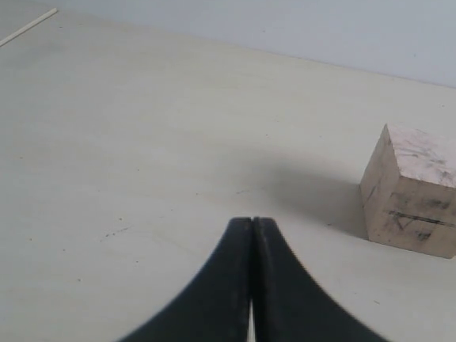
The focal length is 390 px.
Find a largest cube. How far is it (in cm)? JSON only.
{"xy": [425, 191], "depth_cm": 30.4}
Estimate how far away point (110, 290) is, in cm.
27.8
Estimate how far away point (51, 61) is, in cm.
53.3
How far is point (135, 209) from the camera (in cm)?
34.2
